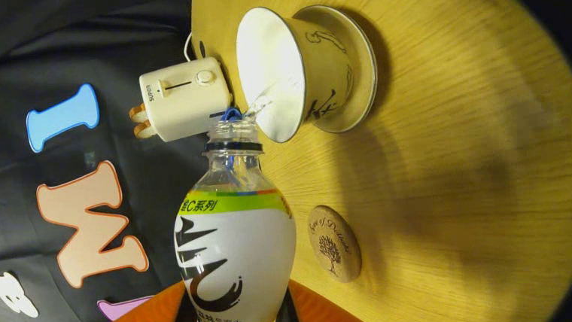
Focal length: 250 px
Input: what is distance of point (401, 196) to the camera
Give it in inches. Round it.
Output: Depth: 6 inches.
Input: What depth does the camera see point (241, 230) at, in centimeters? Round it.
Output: The depth is 9 centimeters.
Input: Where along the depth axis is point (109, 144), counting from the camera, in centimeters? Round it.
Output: It's about 56 centimeters away.
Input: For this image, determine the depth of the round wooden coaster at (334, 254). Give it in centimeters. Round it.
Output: About 23 centimeters.
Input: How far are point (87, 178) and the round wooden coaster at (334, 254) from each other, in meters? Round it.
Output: Close to 0.67 meters.
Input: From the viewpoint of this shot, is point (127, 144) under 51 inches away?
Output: yes
